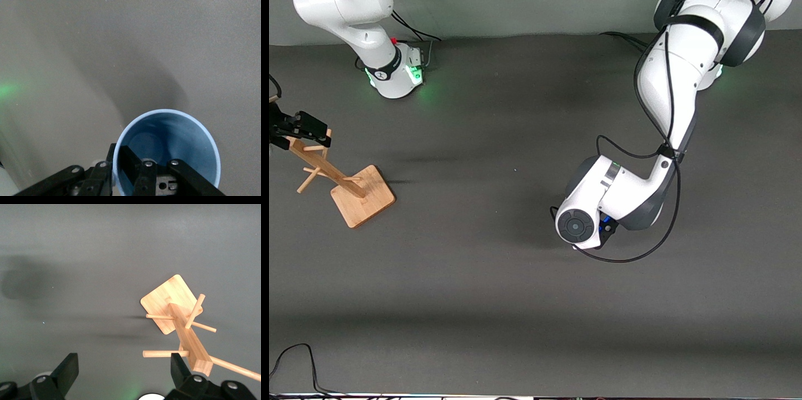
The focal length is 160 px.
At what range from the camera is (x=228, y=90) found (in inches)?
6.42

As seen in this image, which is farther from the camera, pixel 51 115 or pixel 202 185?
pixel 51 115

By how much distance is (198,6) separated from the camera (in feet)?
0.502

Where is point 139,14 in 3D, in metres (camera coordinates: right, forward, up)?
(0.009, 0.182, 0.099)

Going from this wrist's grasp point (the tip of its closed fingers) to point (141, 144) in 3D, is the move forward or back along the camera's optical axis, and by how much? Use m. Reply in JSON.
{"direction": "forward", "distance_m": 0.046}

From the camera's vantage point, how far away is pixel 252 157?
0.561ft

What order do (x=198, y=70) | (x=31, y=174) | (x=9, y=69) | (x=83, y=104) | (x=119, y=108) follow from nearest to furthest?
(x=198, y=70)
(x=119, y=108)
(x=83, y=104)
(x=9, y=69)
(x=31, y=174)

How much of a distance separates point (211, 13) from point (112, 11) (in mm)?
115

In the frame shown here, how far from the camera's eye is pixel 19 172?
1.699 feet

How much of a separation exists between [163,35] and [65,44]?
0.160 metres

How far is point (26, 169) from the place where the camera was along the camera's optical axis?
1.599 feet

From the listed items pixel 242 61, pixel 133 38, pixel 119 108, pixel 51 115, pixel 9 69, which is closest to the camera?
pixel 242 61

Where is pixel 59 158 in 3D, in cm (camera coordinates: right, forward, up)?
(-16.8, 36.7, -13.8)

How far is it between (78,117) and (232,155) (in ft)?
0.794

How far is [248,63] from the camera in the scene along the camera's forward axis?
148mm

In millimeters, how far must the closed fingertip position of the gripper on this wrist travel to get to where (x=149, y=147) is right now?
59

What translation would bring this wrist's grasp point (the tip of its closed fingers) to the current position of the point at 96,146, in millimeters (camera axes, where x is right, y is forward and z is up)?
(-54, 126, -24)

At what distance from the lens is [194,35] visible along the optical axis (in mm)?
162

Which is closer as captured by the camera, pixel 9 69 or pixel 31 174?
pixel 9 69

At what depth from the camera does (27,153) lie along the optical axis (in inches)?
17.53

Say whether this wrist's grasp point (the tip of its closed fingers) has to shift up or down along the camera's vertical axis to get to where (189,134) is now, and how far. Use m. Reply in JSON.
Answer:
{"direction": "up", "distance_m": 0.027}

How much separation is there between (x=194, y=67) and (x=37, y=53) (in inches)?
10.85

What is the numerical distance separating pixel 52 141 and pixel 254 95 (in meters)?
0.377

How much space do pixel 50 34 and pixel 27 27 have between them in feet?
0.200

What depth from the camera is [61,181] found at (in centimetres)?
9.9

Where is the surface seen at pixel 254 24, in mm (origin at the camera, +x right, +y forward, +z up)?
(108, 138, 66)
